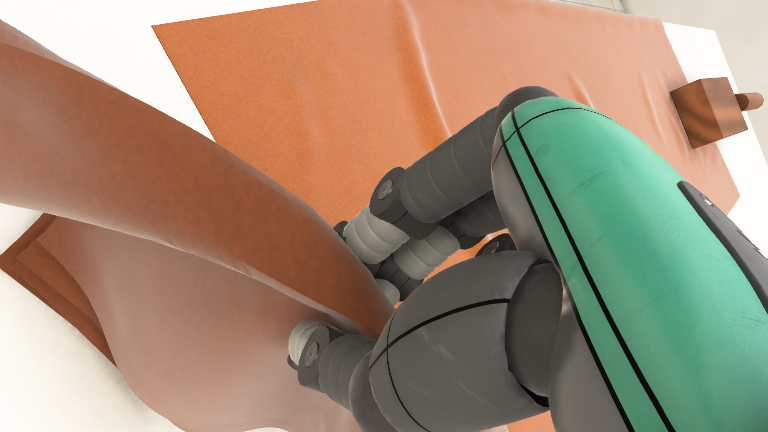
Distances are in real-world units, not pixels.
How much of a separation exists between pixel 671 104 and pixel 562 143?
878 millimetres

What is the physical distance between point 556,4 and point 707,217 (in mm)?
708

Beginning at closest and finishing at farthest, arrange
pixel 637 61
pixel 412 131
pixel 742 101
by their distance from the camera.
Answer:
pixel 412 131 → pixel 637 61 → pixel 742 101

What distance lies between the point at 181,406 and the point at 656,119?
76.7 centimetres

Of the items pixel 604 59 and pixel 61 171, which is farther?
pixel 604 59

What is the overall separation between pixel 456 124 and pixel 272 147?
199 millimetres

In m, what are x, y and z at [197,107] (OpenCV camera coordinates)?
(-0.115, -0.067, 0.380)

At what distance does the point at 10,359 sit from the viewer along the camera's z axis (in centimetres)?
28.0

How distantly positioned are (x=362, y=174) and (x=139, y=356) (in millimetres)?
228

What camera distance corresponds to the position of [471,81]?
582mm

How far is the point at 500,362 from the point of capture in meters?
0.098

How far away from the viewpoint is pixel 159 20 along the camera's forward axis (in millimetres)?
382

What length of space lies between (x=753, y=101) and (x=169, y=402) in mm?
1021

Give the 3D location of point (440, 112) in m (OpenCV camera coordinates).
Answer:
(0.049, -0.090, 0.534)

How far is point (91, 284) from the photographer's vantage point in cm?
29.1

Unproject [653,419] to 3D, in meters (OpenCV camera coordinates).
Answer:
(0.032, 0.024, 0.074)

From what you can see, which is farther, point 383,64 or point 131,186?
point 383,64

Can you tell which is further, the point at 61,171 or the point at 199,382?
the point at 199,382

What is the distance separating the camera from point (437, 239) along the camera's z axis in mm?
189

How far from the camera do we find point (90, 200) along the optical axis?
0.174 m

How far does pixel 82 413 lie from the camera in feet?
0.960

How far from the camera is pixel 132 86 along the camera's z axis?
0.357 meters

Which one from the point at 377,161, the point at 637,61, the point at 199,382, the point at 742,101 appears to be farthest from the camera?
the point at 742,101
